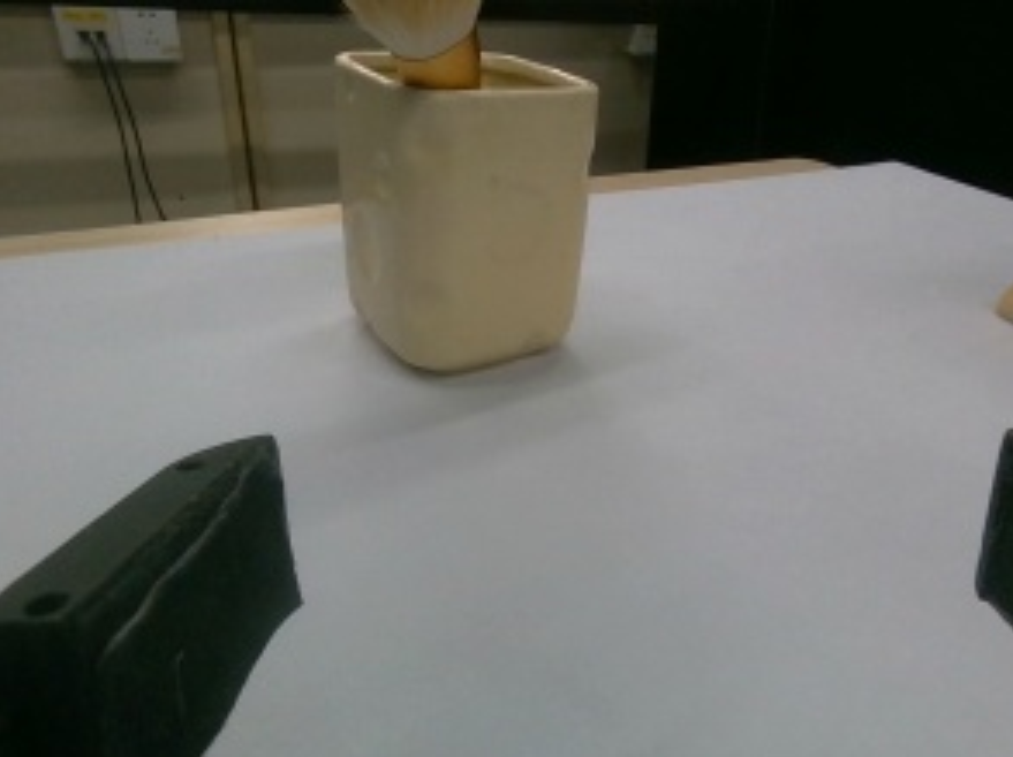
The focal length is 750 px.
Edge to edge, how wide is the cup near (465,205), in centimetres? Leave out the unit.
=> 9.6
